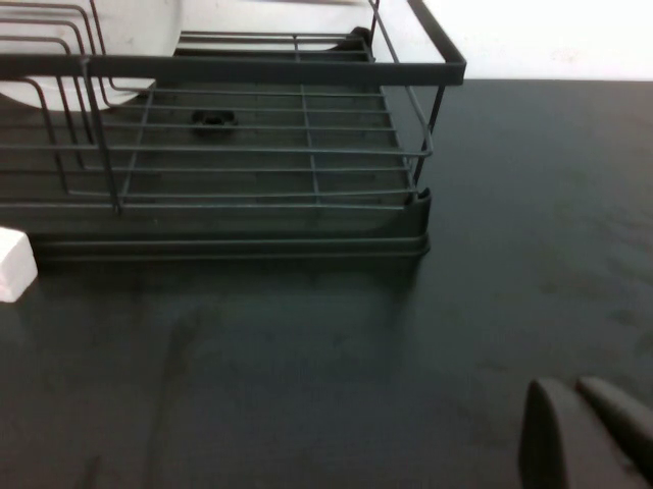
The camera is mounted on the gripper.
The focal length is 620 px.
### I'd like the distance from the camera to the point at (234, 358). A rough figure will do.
345 mm

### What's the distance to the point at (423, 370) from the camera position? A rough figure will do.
351 mm

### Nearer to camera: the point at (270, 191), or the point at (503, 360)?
the point at (503, 360)

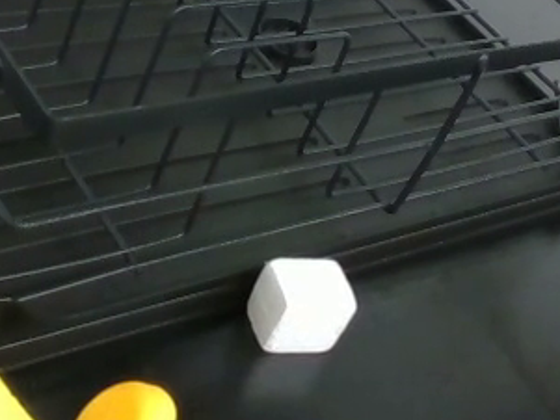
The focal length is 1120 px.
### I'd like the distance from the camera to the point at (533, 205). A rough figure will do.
651 mm

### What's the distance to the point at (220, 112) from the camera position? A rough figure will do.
401 mm

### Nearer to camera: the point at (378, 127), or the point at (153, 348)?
the point at (153, 348)

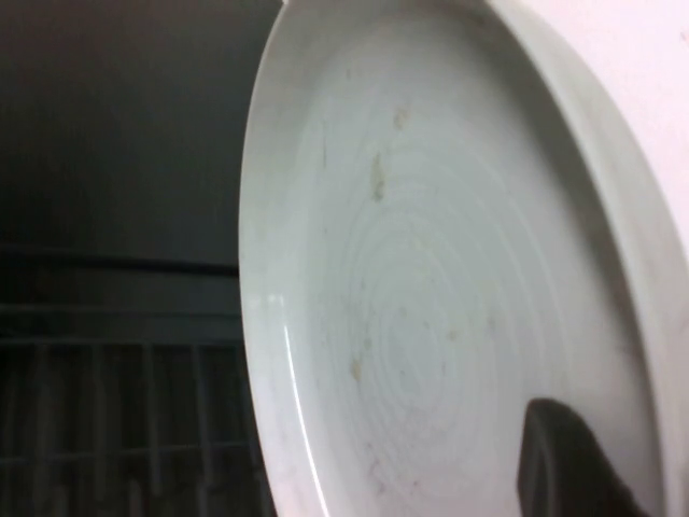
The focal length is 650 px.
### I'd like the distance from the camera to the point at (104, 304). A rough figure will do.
412 mm

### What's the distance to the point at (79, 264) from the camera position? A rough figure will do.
418 mm

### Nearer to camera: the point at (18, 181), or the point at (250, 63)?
the point at (18, 181)

